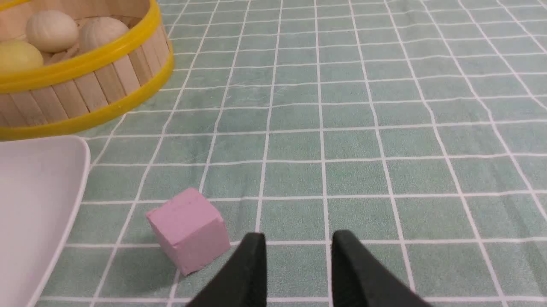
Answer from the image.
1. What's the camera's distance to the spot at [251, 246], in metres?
0.106
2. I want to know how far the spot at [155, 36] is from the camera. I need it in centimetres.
35.9
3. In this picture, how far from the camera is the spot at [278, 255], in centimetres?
22.8
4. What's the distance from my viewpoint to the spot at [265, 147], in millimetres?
298
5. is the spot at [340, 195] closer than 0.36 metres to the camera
yes
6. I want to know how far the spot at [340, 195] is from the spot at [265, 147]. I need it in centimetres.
7.3
